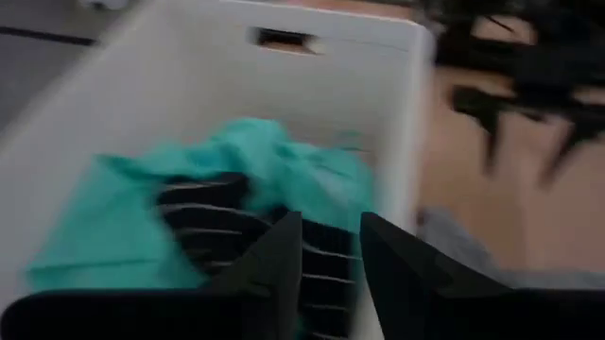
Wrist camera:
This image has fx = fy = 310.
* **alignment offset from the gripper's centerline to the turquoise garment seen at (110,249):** left: 0.182 m and down: 0.099 m
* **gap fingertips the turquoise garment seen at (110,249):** 0.244 m
